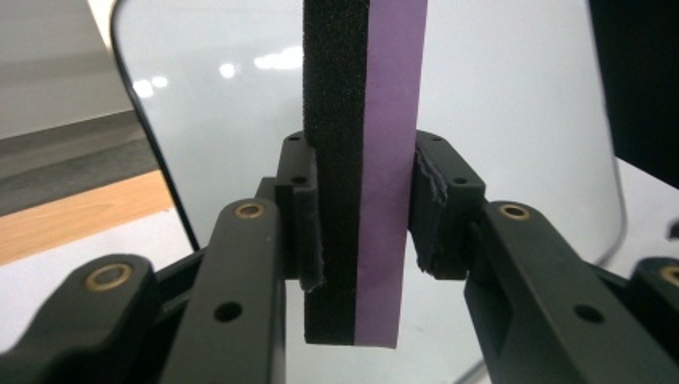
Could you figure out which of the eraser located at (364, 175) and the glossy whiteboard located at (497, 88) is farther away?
the glossy whiteboard
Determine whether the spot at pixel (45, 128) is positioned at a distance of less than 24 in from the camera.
no
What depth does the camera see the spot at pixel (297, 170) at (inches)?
3.4 in
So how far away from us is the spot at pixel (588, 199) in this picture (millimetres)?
327 mm
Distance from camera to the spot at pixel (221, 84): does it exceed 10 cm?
yes
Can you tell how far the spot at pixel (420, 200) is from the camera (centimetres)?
9.7 cm
